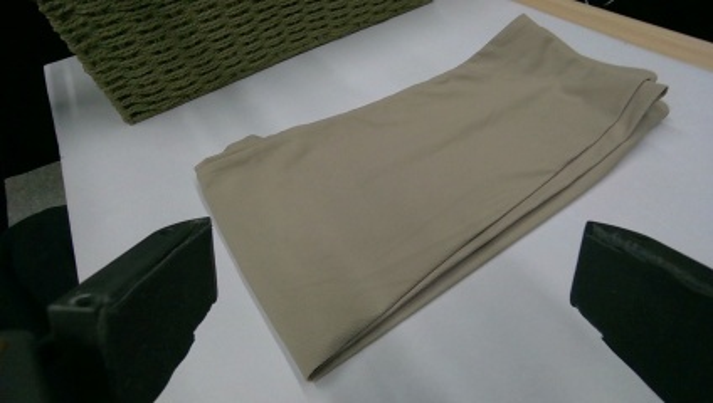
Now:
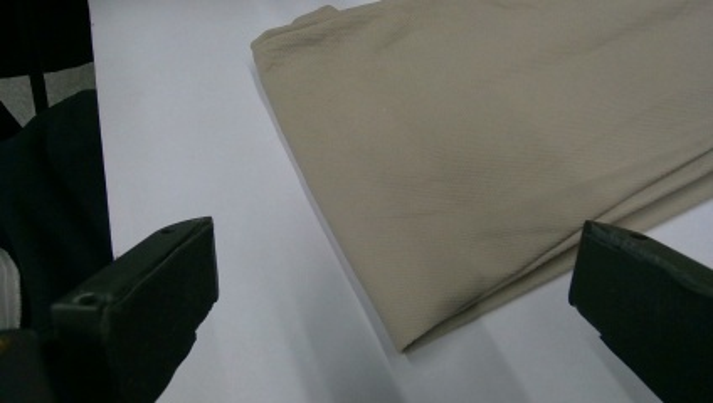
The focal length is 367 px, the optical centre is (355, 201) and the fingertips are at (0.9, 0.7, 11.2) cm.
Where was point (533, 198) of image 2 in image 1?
[399, 259]
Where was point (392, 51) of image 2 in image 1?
[299, 165]
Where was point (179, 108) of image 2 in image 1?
[139, 221]
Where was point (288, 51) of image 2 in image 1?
[223, 171]
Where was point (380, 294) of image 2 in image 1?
[293, 341]
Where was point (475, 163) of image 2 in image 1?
[359, 240]
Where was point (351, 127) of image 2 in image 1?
[271, 224]
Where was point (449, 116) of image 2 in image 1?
[341, 208]
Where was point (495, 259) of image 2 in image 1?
[370, 305]
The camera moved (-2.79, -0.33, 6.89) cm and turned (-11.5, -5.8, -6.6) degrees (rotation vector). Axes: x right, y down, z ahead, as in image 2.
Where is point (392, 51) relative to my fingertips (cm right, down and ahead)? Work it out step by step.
Same point in image 1: (299, 165)
Lens distortion: small
With the camera's turn undone = (299, 165) rotated by (11.5, 5.8, 6.6) degrees = (344, 85)
Parallax in x = 344 - 392 = -48 px
Pixels from centre = 344 - 355 = -11 px
Depth = (focal length * move right - pixels from centre * move ahead) / parallax = (367 * (-2.79) - (-11) * 6.89) / (-48) = (-1023.93 - (-75.79)) / (-48) = -948.14 / (-48) = 19.8 cm
Right of the camera = (x - centre x) * depth / focal length = (392 - 355) * 19.8 / 367 = 2.0 cm
Down from the camera = (y - centre y) * depth / focal length = (51 - 201) * 19.8 / 367 = -8.1 cm
From the fingertips = (right, down, depth) - fingertips = (2.0, -8.1, 19.8) - (0.9, 0.7, 11.2) = (1.1, -8.8, 8.6) cm
Is that point where the fingertips would close? no
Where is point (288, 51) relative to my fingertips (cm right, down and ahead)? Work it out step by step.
Same point in image 1: (223, 171)
Lens distortion: small, but the shift is too small to rely on once the turn is undone
Estimated depth: about 20.7 cm
Right of the camera = (x - centre x) * depth / focal length = (288 - 355) * 20.7 / 367 = -3.8 cm
Down from the camera = (y - centre y) * depth / focal length = (51 - 201) * 20.7 / 367 = -8.5 cm
From the fingertips = (right, down, depth) - fingertips = (-3.8, -8.5, 20.7) - (0.9, 0.7, 11.2) = (-4.7, -9.2, 9.5) cm
Is that point where the fingertips would close? no
